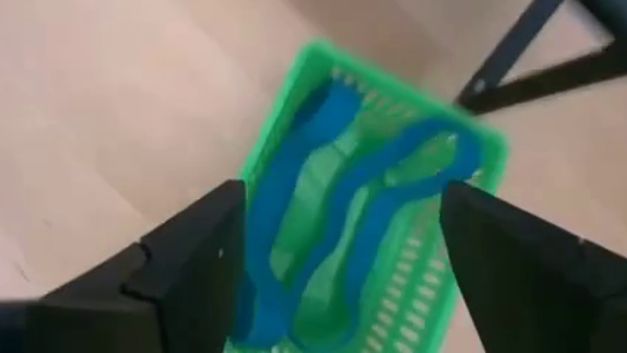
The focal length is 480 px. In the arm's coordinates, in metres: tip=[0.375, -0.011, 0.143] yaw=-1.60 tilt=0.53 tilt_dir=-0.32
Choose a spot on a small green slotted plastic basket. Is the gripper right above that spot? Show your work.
Small green slotted plastic basket: pixel (404, 294)
Where the gripper would land: (280, 198)
Error right in the image ≈ 0.063 m
Error up in the image ≈ -0.049 m
Image right, in the arm's axes = (cos(yaw), sin(yaw)) = (cos(-1.60), sin(-1.60)) = (-0.029, -1.000)
Image up, in the arm's axes = (-sin(yaw), cos(yaw)) = (1.000, -0.029)
Move = error right · image right + error up · image up = 0.063 · (-0.029, -1.000) + (-0.049) · (1.000, -0.029) = (-0.051, -0.062) m
Target = tip + move = (0.375, -0.011) + (-0.051, -0.062) = (0.324, -0.073) m
Distance to move = √((-0.051)² + (-0.062)²) = 0.080 m
Lined up (within 0.02 m)? 0.080 ≥ 0.02, so no
